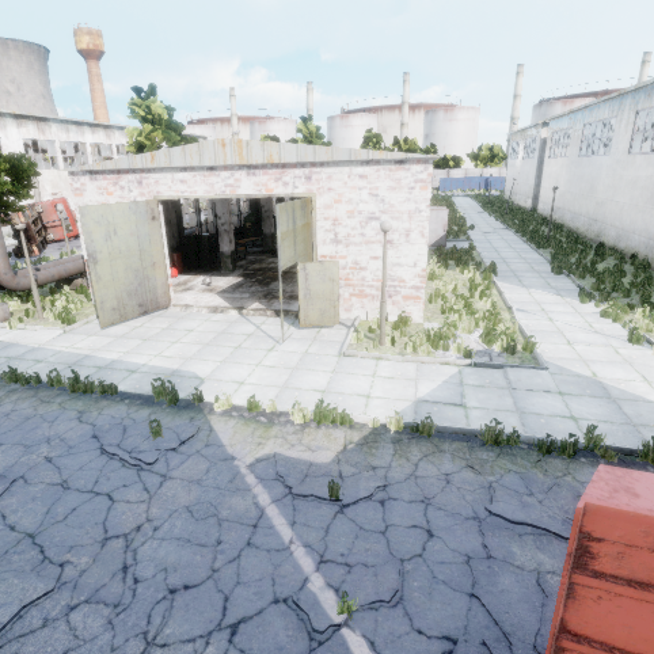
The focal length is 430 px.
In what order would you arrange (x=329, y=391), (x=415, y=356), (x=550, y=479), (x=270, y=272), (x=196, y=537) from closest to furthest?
1. (x=196, y=537)
2. (x=550, y=479)
3. (x=329, y=391)
4. (x=415, y=356)
5. (x=270, y=272)

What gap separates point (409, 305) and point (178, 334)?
734cm

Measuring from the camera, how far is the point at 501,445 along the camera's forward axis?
809 cm

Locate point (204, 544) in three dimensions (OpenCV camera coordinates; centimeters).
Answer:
(-169, 296, 594)

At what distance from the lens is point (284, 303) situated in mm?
15983

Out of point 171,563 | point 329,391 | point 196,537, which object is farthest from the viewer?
point 329,391

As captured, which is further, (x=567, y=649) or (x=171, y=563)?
(x=171, y=563)

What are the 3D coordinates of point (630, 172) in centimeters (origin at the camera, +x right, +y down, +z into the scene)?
(1521, -781, 2271)

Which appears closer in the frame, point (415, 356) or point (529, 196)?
point (415, 356)

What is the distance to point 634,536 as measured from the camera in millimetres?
2366

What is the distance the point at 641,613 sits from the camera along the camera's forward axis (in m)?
2.54

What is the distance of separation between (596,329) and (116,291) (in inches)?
590

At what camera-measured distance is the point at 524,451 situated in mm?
7845

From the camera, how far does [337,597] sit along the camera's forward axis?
17.3ft

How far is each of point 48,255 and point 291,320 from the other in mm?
21101

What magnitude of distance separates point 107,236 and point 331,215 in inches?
280

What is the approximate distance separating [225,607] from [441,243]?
24.1 metres

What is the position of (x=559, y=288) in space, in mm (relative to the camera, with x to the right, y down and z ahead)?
(9116, -1563, 17740)

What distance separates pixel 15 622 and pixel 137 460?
114 inches

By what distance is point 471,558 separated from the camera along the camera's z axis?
584 centimetres

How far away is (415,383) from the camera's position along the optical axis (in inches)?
406

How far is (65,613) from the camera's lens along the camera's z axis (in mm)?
4986

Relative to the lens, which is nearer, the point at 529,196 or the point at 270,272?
the point at 270,272
